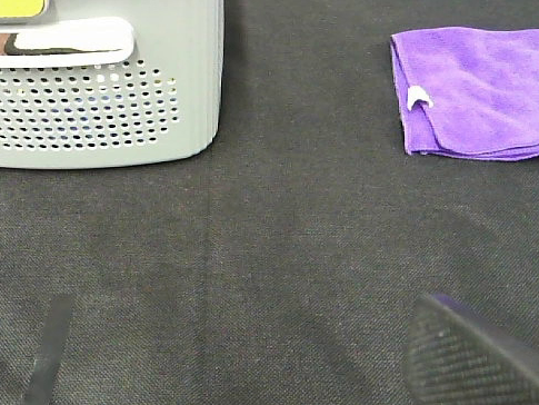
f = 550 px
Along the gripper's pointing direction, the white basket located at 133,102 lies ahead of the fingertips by 32 cm.
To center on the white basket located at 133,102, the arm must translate left.
